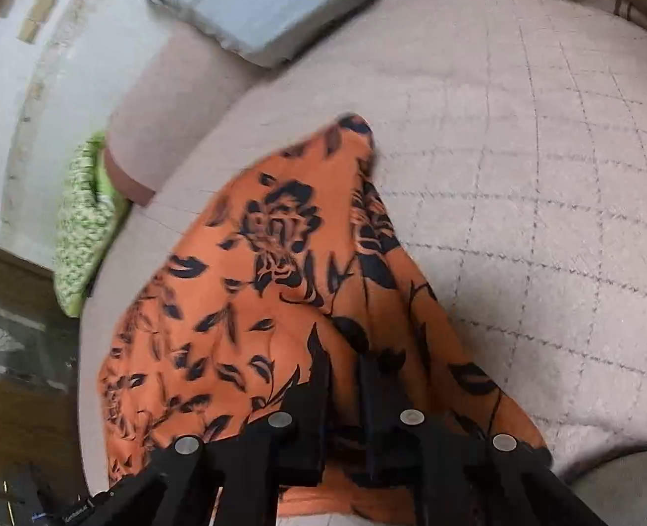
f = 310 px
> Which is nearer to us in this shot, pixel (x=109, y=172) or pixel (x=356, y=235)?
Pixel (x=356, y=235)
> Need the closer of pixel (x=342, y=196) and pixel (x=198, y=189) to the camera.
Pixel (x=342, y=196)
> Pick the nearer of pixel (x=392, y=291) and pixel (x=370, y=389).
Pixel (x=370, y=389)
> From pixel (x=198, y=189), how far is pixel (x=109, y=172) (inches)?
17.4in
